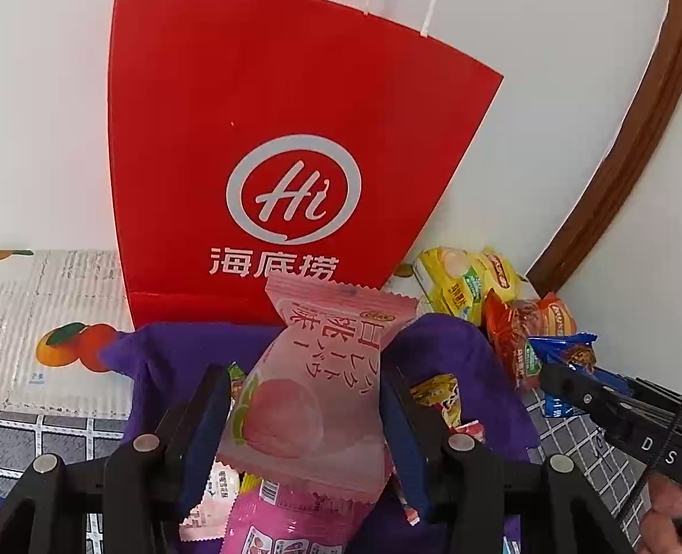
Operator: What's the camera-distance offset of the purple cloth at (459, 344) beyond the pink pouch at (285, 529), in centimetres? Round it.
Robot: The purple cloth at (459, 344) sits 19 cm further back.
Operator: how far is it the pink pouch at (285, 529) to the pink peach candy packet at (314, 396)
Answer in centimetres. Round it.
Robot: About 13 cm, straight-line.
Operator: So how far away from us is the pink peach candy packet at (314, 396) in this picture, in centimetres? Round it.
Robot: 10 cm.
Operator: which is deeper the spot at (211, 207) or the spot at (439, 419)
Robot: The spot at (211, 207) is farther.
Operator: Camera distance of the spot at (418, 275), in centimetres? Round it.
Robot: 45 cm.
Operator: Could you estimate how far the spot at (343, 145) is from the camera, in centimetres? Round it.
Robot: The spot at (343, 145) sits about 19 cm away.
Operator: What's the z-distance of the spot at (228, 457) from the camera, in centimetres? Round it.
Robot: That's 10 cm.
Operator: Of the spot at (501, 422) and the spot at (229, 88), which lies nearer to the camera?
Robot: The spot at (229, 88) is nearer.
